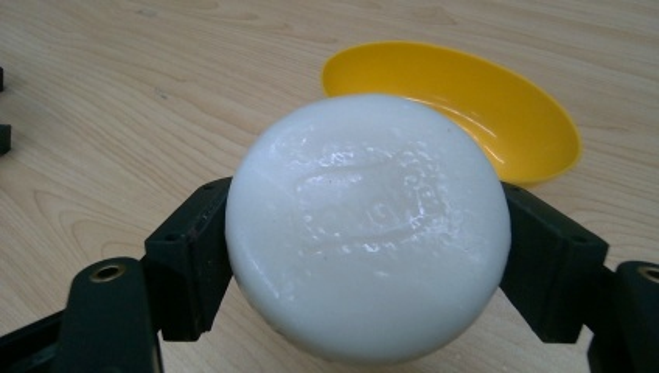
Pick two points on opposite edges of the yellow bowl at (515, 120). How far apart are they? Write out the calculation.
Actual size ≈ 12.4 cm
Edges: (348, 49), (578, 159)
Size in pixels = √((578 − 348)² + (159 − 49)²) = 255 px
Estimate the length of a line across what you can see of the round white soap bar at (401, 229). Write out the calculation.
Actual size ≈ 6.3 cm
Edges: (226, 229), (509, 229)
Size in pixels = 509 − 226 = 283 px
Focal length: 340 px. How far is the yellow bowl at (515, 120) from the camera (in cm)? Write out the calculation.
Distance from the camera = focal length × actual size ÷ size in pixels = 340 × 12.4 ÷ 255 = 16.5 cm
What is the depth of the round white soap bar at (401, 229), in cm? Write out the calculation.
Distance from the camera = focal length × actual size ÷ size in pixels = 340 × 6.3 ÷ 283 = 7.6 cm
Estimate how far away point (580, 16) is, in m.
0.27
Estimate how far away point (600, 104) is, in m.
0.22
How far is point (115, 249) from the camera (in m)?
0.20
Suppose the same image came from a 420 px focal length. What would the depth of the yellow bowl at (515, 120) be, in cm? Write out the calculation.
Distance from the camera = focal length × actual size ÷ size in pixels = 420 × 12.4 ÷ 255 = 20.4 cm
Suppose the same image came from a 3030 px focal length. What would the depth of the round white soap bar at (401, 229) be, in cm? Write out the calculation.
Distance from the camera = focal length × actual size ÷ size in pixels = 3030 × 6.3 ÷ 283 = 67.5 cm
